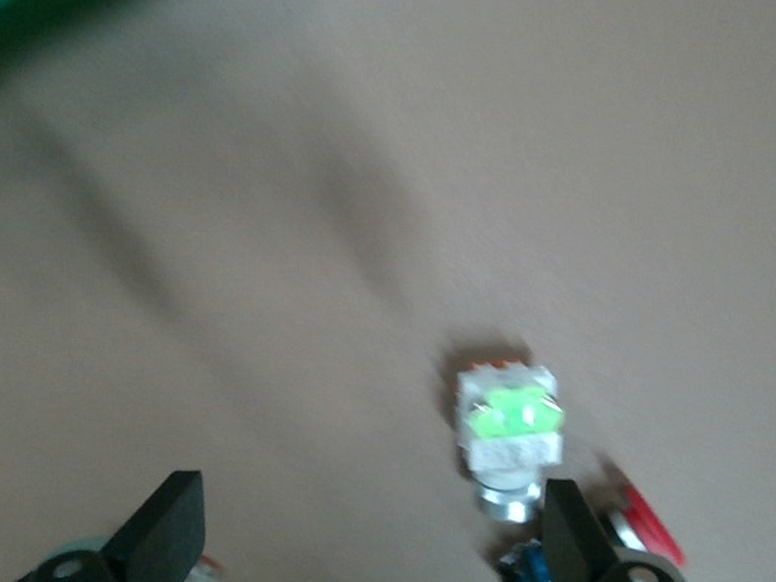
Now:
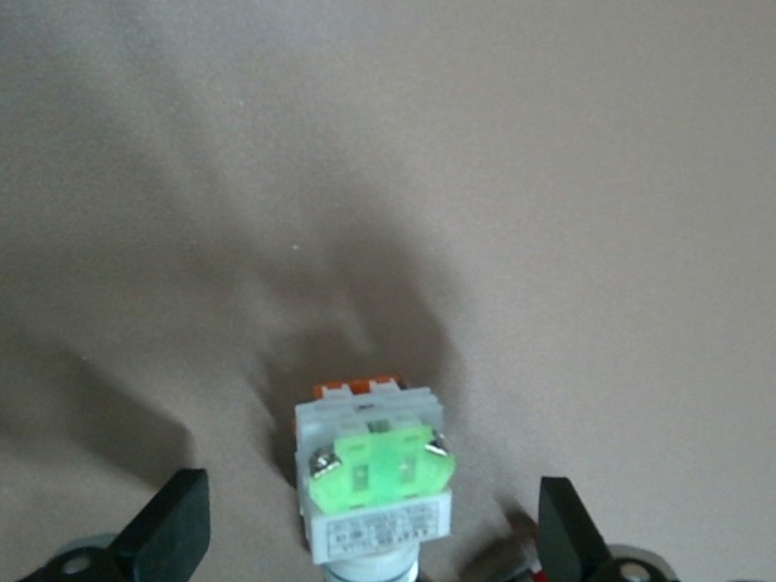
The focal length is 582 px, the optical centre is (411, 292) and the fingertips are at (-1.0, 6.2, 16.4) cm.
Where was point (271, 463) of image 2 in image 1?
[440, 413]
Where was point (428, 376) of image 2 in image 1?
[544, 360]
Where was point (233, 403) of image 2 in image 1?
[419, 372]
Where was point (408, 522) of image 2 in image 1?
[530, 450]
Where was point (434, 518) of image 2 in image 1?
[547, 449]
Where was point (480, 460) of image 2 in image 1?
[582, 422]
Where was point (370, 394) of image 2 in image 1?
[505, 369]
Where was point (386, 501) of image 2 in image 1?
[516, 433]
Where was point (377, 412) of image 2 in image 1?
[510, 378]
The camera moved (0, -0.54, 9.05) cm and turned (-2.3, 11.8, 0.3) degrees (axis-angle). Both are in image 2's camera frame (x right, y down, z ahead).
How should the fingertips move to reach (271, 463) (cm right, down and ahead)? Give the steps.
Match in image 1: (440, 413)
Lens distortion: small
Corrected for the turn = (440, 413) rotated by (2.3, -11.8, -0.3) degrees = (320, 390)
Shift in y = 390 - 463 = -73 px
Pixels from centre = 390 - 292 = 98 px
Depth = (focal length × move down - pixels from centre × move ahead) / shift = (582 × (-0.54) - 98 × 9.05) / (-73) = (-314.28 - 886.9) / (-73) = -1201.18 / (-73) = 16.5 cm
Right of the camera = (x - centre x) × depth / focal length = (271 - 411) × 16.5 / 582 = -4.0 cm
Down from the camera = (y - centre y) × depth / focal length = (463 - 292) × 16.5 / 582 = 4.8 cm
From the fingertips = (right, down, depth) - fingertips = (-4.0, 4.8, 16.5) - (-1.0, 6.2, 16.4) = (-3.0, -1.4, 0.1) cm
Between the fingers? maybe
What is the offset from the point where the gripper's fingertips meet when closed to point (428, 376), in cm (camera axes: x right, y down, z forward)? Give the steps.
Match in image 1: (544, 360)
Lens distortion: small
Corrected for the turn = (544, 360) rotated by (2.3, -11.8, -0.3) degrees = (422, 335)
Shift in y = 335 - 376 = -41 px
Pixels from centre = 335 - 292 = 43 px
Depth = (focal length × move down - pixels from centre × move ahead) / shift = (582 × (-0.54) - 43 × 9.05) / (-41) = (-314.28 - 389.15) / (-41) = -703.43 / (-41) = 17.2 cm
Right of the camera = (x - centre x) × depth / focal length = (428 - 411) × 17.2 / 582 = 0.5 cm
Down from the camera = (y - centre y) × depth / focal length = (376 - 292) × 17.2 / 582 = 2.5 cm
From the fingertips = (right, down, depth) - fingertips = (0.5, 2.5, 17.2) - (-1.0, 6.2, 16.4) = (1.5, -3.7, 0.8) cm
Between the fingers? no
